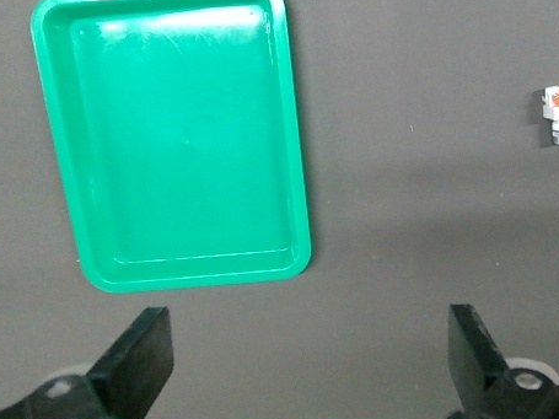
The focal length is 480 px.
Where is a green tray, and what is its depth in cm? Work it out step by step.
Location: (167, 79)
Edge pixels: (55, 148), (296, 122)
Apparent size = sqrt((296 - 55)**2 + (148 - 122)**2) = 242 px
Real size ~ 26.1 cm
Depth = focal length * real size / apparent size = 480 * 26.1 / 242 = 51.8 cm
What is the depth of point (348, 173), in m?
0.547
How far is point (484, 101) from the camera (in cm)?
53.1
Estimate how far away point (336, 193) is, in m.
0.552
